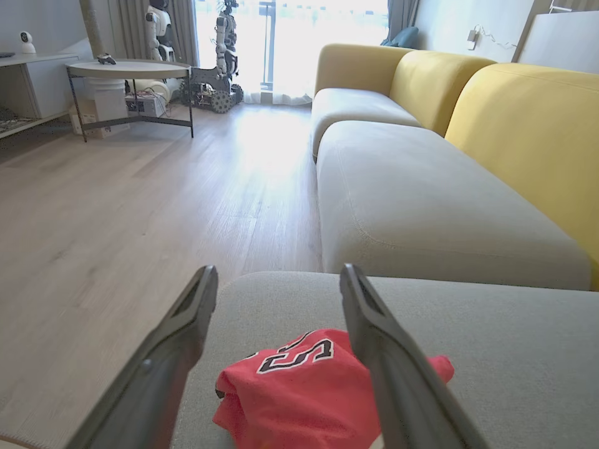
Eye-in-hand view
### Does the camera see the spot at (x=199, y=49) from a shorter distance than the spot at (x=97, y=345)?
No.

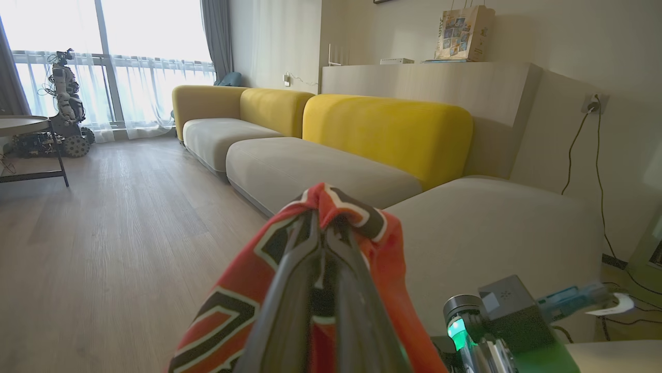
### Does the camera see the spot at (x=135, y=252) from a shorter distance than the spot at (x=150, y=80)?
Yes.

